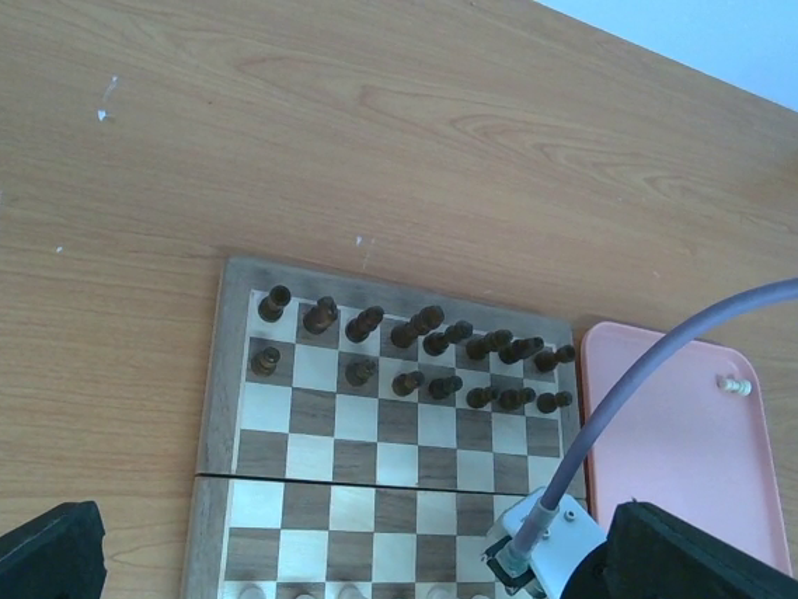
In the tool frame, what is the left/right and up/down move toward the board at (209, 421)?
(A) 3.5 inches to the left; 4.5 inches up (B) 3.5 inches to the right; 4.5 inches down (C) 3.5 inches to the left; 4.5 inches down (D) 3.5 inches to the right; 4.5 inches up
C

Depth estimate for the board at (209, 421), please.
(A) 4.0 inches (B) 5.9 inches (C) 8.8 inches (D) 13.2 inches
D

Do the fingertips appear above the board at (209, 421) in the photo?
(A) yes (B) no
B

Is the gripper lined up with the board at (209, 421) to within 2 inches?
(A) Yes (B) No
B

